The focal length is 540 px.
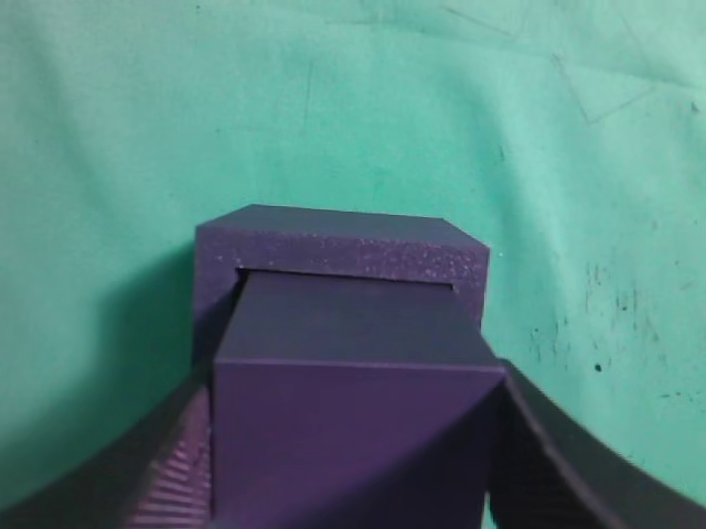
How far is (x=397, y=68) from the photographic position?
21.5cm

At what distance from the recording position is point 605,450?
0.271 ft

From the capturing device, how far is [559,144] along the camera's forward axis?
21.9 centimetres

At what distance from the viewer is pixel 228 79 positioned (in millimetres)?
216

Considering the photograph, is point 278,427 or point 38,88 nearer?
point 278,427

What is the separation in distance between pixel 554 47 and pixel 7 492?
0.30 meters

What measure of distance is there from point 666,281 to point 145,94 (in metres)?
0.23

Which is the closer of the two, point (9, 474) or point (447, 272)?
point (447, 272)

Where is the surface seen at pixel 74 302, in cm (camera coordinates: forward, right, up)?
(22.9, -11.8, -2.4)

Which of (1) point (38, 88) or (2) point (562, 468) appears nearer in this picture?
(2) point (562, 468)

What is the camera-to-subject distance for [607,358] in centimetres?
23.2

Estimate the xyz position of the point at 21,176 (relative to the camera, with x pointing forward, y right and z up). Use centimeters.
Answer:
(22.1, -13.5, 2.8)

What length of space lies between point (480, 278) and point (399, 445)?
0.189 feet

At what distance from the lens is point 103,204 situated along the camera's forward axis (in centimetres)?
22.3

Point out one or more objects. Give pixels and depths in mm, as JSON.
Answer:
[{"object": "cube block", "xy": [351, 424], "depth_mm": 107}, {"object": "cube groove", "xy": [339, 282], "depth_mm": 149}]

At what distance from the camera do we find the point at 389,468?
4.34 inches

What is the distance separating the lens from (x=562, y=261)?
0.23m

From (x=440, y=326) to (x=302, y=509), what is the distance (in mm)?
48
